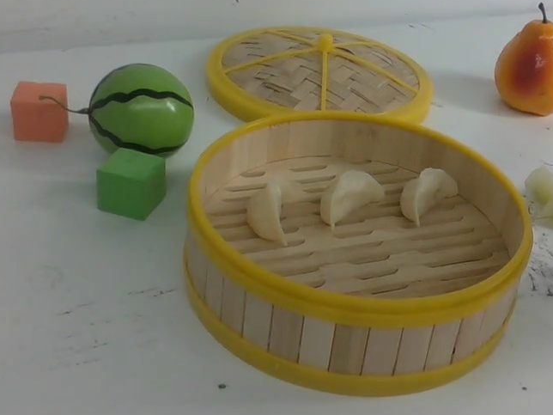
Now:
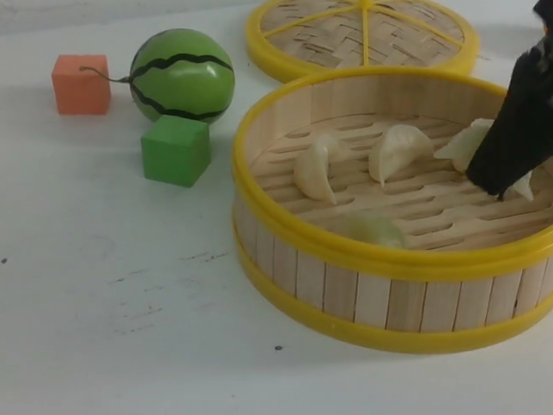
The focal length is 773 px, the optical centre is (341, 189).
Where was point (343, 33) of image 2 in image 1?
[302, 75]
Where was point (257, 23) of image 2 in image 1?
[218, 59]
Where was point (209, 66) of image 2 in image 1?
[168, 102]
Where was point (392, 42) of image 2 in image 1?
[350, 86]
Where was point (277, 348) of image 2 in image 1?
[220, 386]
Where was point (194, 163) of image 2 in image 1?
[148, 197]
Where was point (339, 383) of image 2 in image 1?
out of view
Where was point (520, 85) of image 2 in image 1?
moved
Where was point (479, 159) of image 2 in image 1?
moved
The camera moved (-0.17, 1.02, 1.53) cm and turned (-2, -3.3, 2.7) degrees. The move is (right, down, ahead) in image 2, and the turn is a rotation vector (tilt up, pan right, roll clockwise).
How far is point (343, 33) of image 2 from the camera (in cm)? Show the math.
In image 1: (302, 75)
Lens distortion: small
Without the rotation = (302, 75) rotated by (2, 3.3, -2.7) degrees = (340, 48)
Shift in y = 48 - 33 = 15 px
Pixels from centre = 48 - 189 = -141 px
Depth = (focal length × move down - pixels from centre × move ahead) / shift = (773 × 1.02 - (-141) × 1.53) / 15 = (788.46 - (-215.73)) / 15 = 1004.19 / 15 = 66.9 cm
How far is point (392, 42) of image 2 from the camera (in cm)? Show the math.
In image 1: (350, 86)
Lens distortion: small
Without the rotation = (350, 86) rotated by (2, 3.3, -2.7) degrees = (389, 57)
Shift in y = 57 - 42 = 15 px
Pixels from centre = 57 - 189 = -132 px
Depth = (focal length × move down - pixels from centre × move ahead) / shift = (773 × 1.02 - (-132) × 1.53) / 15 = (788.46 - (-201.96)) / 15 = 990.42 / 15 = 66.0 cm
